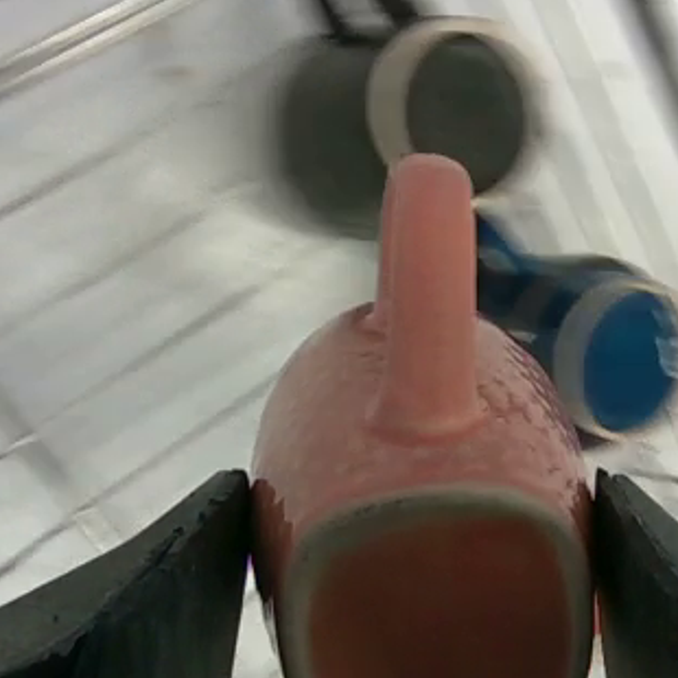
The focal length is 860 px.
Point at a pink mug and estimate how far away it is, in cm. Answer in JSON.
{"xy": [421, 495], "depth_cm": 11.0}
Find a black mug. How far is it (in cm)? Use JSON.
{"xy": [421, 84], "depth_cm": 21.6}
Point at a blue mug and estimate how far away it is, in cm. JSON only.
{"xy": [600, 326], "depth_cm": 25.2}
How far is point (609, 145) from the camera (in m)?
0.366
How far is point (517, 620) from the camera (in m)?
0.116
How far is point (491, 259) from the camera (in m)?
0.278
